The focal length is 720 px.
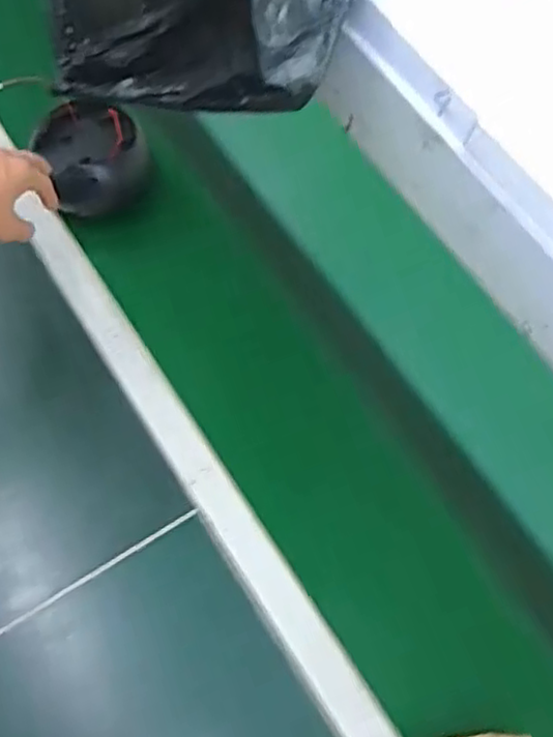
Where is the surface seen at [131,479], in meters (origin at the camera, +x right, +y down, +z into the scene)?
(-0.138, 0.105, 0.674)

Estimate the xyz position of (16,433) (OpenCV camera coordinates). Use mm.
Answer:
(-253, 63, 685)

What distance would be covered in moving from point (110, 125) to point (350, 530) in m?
0.53

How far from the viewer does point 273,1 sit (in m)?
0.24

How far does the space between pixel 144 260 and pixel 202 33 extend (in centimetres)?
56.4

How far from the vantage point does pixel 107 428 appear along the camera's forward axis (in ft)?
2.28

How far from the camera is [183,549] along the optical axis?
0.65 meters

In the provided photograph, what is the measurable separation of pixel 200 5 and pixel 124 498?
493 millimetres

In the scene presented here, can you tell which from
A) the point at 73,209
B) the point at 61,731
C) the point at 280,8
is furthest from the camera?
the point at 73,209

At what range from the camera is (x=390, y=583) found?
81.9 centimetres

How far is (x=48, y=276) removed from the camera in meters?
0.70

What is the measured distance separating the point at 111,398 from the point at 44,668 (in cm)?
24.5

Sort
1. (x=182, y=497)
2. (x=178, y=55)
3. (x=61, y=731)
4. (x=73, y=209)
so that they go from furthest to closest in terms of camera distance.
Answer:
1. (x=73, y=209)
2. (x=182, y=497)
3. (x=61, y=731)
4. (x=178, y=55)

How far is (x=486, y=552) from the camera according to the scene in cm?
79.0

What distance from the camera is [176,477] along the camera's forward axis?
0.68 meters

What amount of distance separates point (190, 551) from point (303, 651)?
5.21 inches

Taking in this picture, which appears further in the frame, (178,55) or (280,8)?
(178,55)

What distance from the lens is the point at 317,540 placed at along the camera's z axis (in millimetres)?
844

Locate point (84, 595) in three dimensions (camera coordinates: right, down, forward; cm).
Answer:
(-16.7, 19.6, 62.0)

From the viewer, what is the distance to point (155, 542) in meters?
0.65

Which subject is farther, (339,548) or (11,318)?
(339,548)

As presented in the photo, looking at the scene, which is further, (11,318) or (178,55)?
(11,318)

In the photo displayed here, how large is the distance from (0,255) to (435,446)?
19.69 inches
